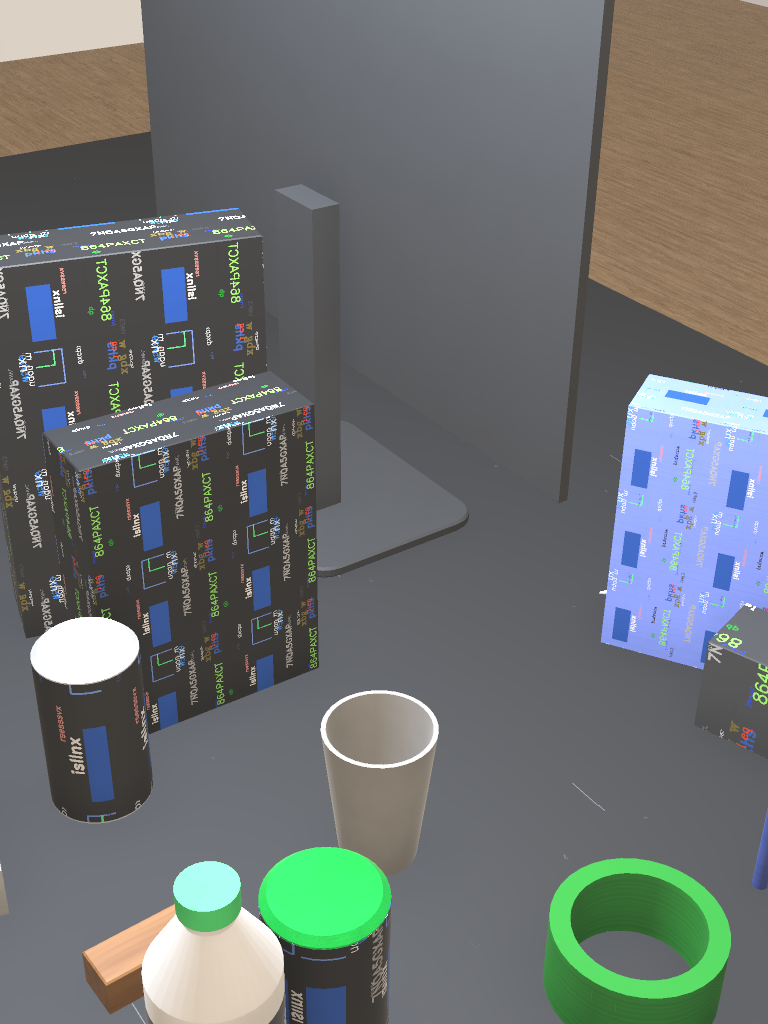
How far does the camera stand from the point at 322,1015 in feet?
2.264

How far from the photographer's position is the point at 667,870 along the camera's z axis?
0.803 metres

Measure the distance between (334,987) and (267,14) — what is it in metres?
0.740

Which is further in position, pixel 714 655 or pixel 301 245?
pixel 301 245

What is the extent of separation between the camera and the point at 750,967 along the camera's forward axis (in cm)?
80.5

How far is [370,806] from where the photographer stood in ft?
2.692

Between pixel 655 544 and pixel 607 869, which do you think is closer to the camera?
pixel 607 869

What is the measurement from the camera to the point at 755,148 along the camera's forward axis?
4268mm

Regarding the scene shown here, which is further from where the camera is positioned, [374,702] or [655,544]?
[655,544]

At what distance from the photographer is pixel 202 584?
36.80 inches

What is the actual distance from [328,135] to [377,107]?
7.4cm

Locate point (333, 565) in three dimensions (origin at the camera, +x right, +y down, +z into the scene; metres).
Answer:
(-0.041, 0.044, 1.133)

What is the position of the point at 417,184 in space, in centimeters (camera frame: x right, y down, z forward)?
(2.4, -23.1, 98.4)

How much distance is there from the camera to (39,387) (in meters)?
0.962

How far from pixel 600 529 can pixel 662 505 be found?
8.64 inches

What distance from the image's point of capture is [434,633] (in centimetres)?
107.3

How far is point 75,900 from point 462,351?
17.88 inches
